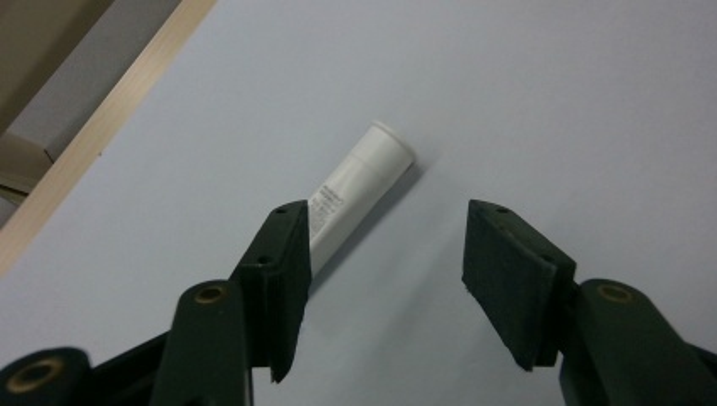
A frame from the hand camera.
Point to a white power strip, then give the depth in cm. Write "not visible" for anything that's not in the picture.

not visible

